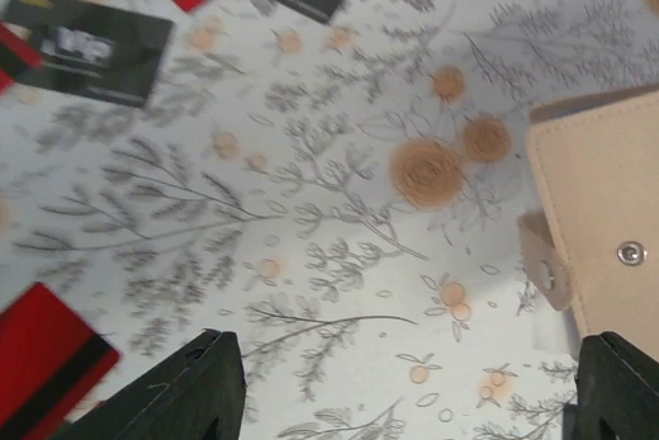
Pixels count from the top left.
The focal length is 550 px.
Assuming x increases rightward, does the tan card holder @ (x=636, y=151) have a smaller x-coordinate than the image's centre pixel?
no
When the black card @ (x=99, y=43) is dragged toward the photo's centre, which side of it leads, right or left?
right
Pulling the black card @ (x=99, y=43) toward the side edge of the photo it's closest to: right or left?
left
